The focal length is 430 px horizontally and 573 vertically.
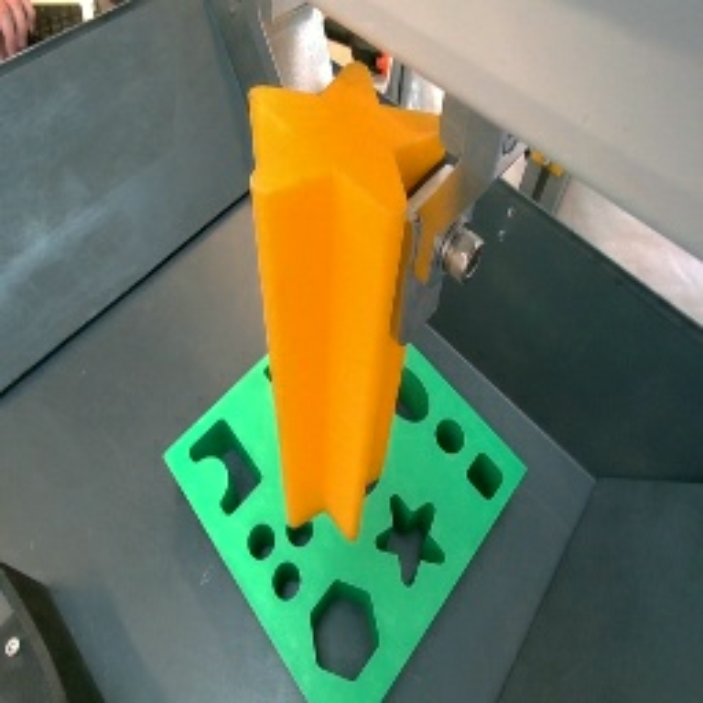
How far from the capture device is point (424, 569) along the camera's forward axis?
0.341 meters

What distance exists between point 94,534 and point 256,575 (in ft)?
0.565

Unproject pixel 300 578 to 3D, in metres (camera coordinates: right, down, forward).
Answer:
(-0.034, 0.135, 0.339)

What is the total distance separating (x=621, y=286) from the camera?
35.8cm

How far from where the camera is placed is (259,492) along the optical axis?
1.192ft

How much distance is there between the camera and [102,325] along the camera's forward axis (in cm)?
49.3

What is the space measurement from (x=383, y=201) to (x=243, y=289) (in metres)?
0.435

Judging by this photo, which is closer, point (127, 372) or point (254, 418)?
point (254, 418)

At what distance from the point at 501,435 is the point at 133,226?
45.8 cm

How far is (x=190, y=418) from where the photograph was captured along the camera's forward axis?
0.446 meters

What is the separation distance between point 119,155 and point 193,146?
0.291 ft

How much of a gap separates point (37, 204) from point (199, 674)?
0.397 meters

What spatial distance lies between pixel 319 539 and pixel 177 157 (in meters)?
0.400

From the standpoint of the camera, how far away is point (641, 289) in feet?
1.148

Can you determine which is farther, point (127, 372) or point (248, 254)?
point (248, 254)

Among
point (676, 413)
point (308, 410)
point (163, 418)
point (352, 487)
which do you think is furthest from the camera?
point (163, 418)

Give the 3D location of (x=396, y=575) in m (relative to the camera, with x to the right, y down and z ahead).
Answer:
(0.042, 0.134, 0.339)

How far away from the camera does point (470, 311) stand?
463 millimetres

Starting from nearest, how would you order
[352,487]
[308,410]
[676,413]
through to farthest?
1. [308,410]
2. [352,487]
3. [676,413]

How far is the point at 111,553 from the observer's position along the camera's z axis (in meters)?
0.387

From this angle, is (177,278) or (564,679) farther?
(177,278)

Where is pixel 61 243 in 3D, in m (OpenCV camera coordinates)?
(-0.312, -0.090, 0.470)

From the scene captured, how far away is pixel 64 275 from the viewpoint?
473mm
